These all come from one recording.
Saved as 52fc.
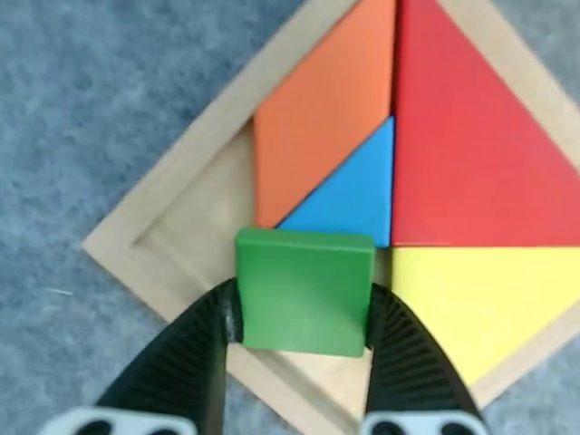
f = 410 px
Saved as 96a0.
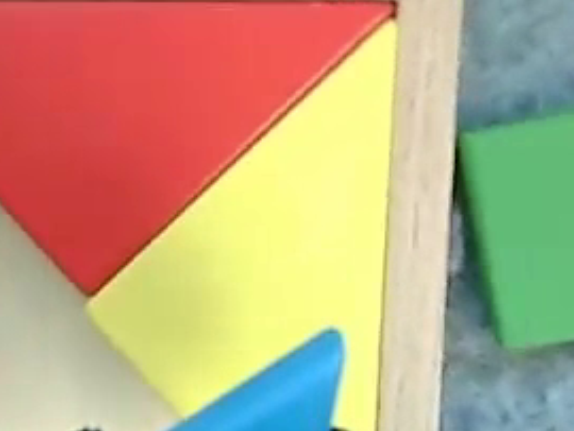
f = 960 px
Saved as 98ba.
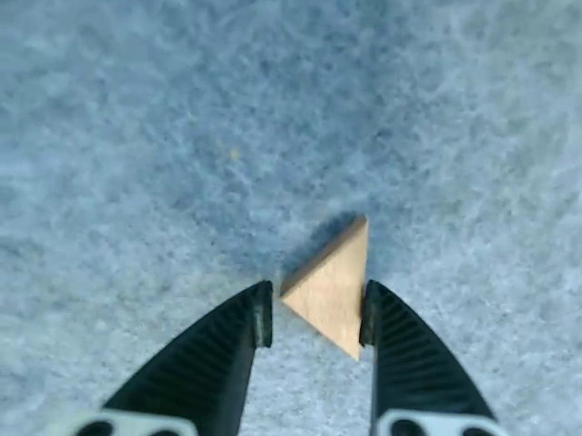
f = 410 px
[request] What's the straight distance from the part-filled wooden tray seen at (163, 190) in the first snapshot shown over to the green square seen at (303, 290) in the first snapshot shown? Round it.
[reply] About 5 cm, straight-line.
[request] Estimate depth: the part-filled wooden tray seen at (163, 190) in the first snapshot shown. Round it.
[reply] Looks like 11 cm.
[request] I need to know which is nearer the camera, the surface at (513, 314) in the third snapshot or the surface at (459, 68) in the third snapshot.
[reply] The surface at (459, 68) in the third snapshot is closest.
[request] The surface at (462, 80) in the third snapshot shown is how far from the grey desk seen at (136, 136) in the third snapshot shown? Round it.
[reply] Close to 8 cm.
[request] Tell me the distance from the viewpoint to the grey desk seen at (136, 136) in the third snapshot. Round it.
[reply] About 11 cm.
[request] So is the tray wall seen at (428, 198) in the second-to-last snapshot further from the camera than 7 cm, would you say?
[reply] Yes.
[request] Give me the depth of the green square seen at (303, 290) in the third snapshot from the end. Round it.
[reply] Its depth is about 11 cm.
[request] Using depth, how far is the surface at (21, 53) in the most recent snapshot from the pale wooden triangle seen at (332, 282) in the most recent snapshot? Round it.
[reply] Looks like 10 cm.
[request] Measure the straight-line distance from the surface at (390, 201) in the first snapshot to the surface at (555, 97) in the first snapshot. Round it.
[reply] That's roughly 5 cm.
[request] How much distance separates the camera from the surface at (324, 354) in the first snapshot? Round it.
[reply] Maybe 12 cm.
